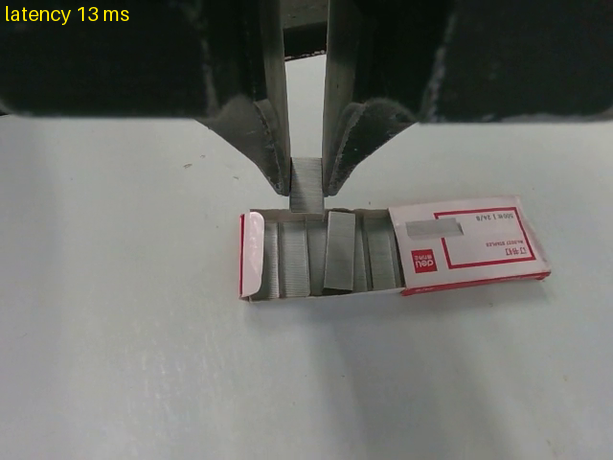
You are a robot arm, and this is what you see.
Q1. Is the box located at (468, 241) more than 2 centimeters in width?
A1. Yes

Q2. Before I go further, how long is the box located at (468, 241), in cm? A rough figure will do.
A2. 13 centimeters

